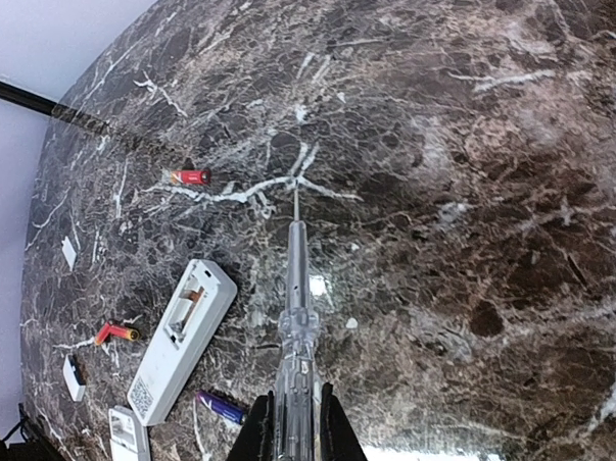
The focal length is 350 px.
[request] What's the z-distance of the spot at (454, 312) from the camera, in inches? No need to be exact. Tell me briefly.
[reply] The spot at (454, 312) appears at a camera distance of 6 inches.
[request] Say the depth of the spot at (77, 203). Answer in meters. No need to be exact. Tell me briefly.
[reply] In camera coordinates, the spot at (77, 203) has a depth of 0.42 meters.
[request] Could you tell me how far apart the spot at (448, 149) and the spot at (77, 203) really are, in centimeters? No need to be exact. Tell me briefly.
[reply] The straight-line distance between the spot at (448, 149) and the spot at (77, 203) is 47 centimeters.
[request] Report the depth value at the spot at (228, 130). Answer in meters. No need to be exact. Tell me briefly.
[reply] The range from the camera to the spot at (228, 130) is 0.26 meters.
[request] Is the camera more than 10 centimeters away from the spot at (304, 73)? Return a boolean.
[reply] True
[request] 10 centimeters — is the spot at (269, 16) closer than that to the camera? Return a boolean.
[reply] False
